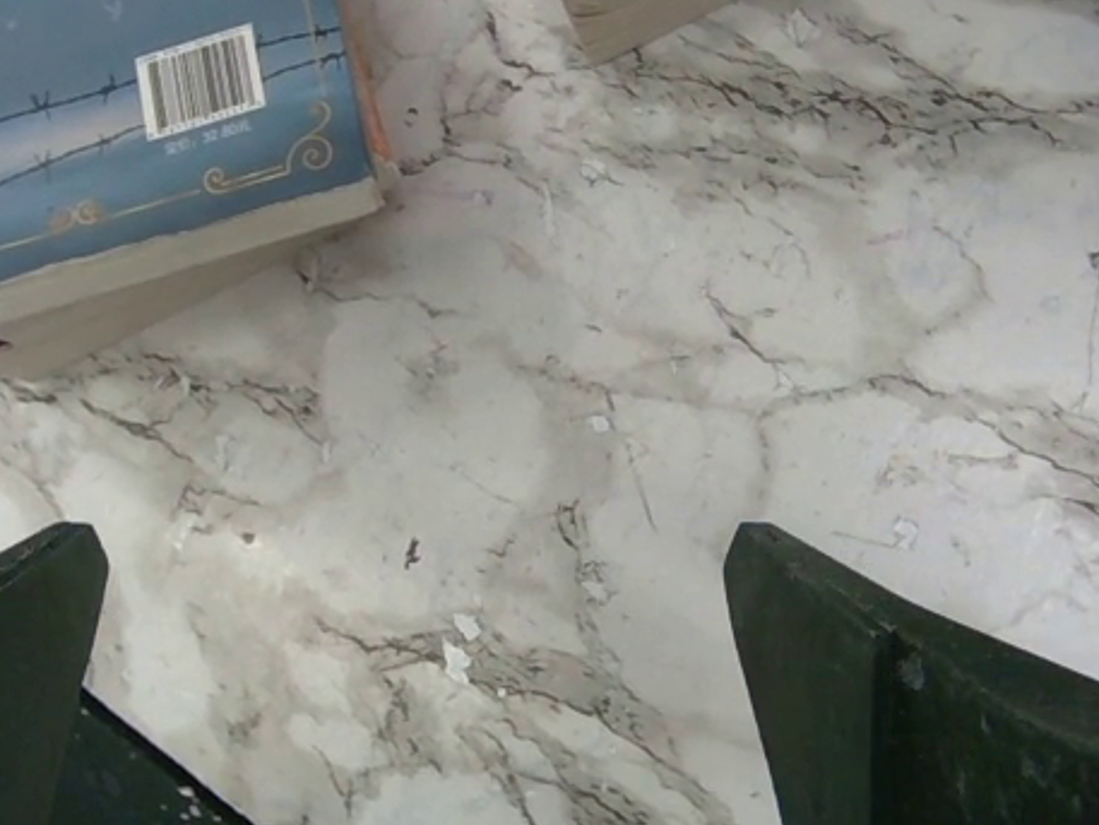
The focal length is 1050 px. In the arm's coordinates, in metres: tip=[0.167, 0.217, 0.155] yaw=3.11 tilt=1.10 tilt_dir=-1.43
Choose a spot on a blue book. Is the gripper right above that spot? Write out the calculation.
Blue book: pixel (90, 97)
Spot straight below the gripper: (602, 581)
Gap right in the picture ~ -0.105 m
Gap up in the picture ~ 0.118 m
Picture right, in the arm's axes = (cos(yaw), sin(yaw)) = (cos(3.11), sin(3.11)) = (-1.000, 0.032)
Picture up, in the arm's axes = (-sin(yaw), cos(yaw)) = (-0.032, -1.000)
Move = gap right * picture right + gap up * picture up = -0.105 * (-1.000, 0.032) + 0.118 * (-0.032, -1.000) = (0.101, -0.121) m
Target = tip + move = (0.167, 0.217) + (0.101, -0.121) = (0.268, 0.096) m
Length of the move = sqrt(0.101**2 + (-0.121)**2) = 0.158 m
Lined up (within 0.02 m)? 0.158 >= 0.02, so no
